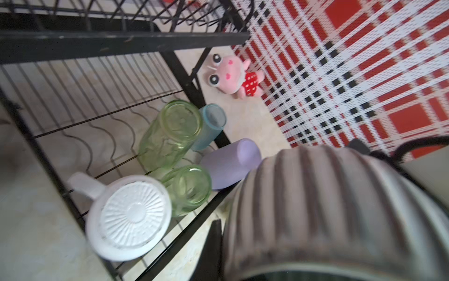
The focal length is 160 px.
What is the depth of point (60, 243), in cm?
22.4
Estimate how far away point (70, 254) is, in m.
0.23
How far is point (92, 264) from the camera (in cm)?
23.5
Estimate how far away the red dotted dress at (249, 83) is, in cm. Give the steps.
True span ≈ 8.2 cm
Endpoints: (246, 95), (254, 72)
Apparent span = √((254 - 246)² + (95 - 72)²) = 24 px
Distance from the camera = focal length · true span / apparent span = 160 · 8.2 / 24 = 54.7 cm
